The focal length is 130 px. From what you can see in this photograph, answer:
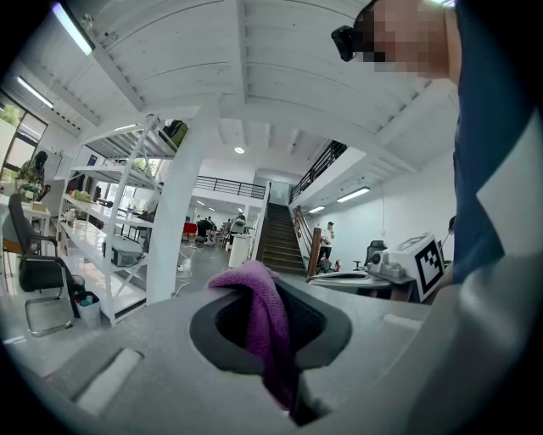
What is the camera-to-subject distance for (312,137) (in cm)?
534.0

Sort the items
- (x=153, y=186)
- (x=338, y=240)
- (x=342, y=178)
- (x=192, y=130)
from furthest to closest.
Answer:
(x=338, y=240), (x=342, y=178), (x=192, y=130), (x=153, y=186)

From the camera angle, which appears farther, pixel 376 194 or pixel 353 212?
pixel 353 212

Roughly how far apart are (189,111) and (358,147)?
2.451 m

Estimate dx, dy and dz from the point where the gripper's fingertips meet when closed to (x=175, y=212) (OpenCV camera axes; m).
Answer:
(-0.948, -0.078, 0.989)

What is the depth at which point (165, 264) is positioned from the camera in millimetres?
1030

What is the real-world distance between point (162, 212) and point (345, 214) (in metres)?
4.497

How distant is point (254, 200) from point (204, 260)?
4.558 meters

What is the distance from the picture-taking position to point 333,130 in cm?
144.2

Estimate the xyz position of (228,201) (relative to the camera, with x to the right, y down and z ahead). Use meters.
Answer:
(-2.232, -0.723, 6.648)

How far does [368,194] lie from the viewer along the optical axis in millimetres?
2927

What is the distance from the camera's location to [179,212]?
116.0cm

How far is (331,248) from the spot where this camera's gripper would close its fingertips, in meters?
4.552

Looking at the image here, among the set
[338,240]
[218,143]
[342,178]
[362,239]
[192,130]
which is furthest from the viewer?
[218,143]

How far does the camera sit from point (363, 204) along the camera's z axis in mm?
3101

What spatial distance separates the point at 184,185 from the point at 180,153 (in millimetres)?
368

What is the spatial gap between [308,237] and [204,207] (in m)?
6.520

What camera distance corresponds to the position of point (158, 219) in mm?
1014

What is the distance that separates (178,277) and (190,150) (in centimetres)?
168.1

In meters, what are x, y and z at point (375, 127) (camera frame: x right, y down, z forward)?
(1.496, -1.259, 1.303)

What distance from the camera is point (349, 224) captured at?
3.610 meters

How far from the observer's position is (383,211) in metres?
2.387

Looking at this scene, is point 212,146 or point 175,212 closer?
point 175,212

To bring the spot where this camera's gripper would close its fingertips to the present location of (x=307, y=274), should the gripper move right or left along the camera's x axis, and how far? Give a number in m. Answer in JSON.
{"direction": "right", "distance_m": 0.925}

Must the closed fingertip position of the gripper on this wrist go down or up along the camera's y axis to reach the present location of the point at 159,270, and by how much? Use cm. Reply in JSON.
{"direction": "down", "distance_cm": 49.0}

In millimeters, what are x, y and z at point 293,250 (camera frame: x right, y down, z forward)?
(690, 1063, 3785)

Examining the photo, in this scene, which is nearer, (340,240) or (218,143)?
(340,240)
